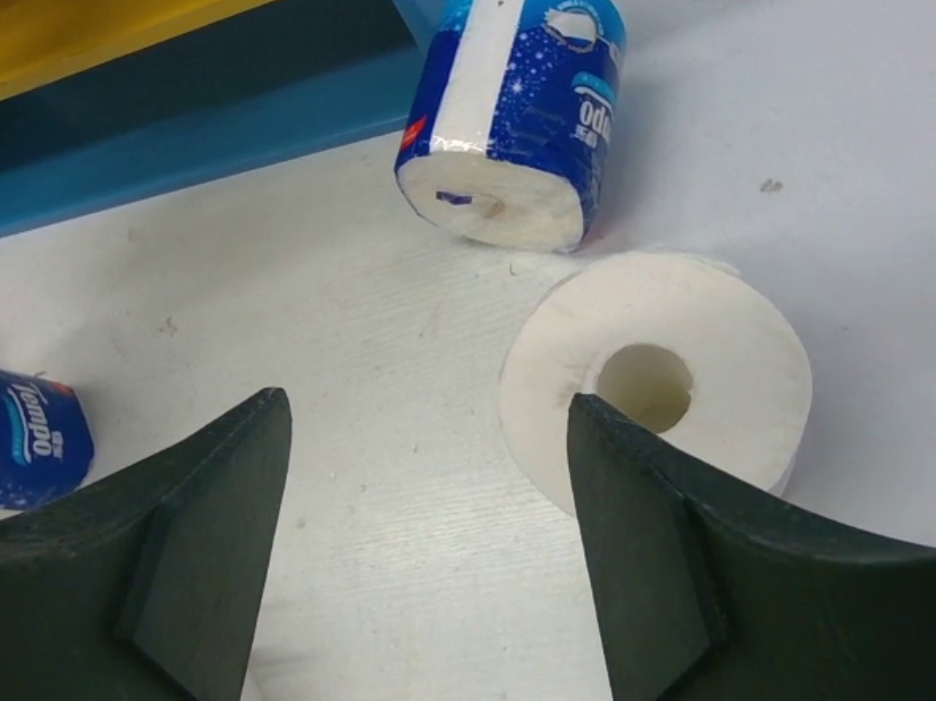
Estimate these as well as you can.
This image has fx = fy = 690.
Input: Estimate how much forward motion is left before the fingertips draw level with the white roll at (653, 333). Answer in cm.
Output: 8.1 centimeters in the pointing direction.
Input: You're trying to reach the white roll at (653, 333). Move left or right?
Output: For the white roll at (653, 333), it's right.
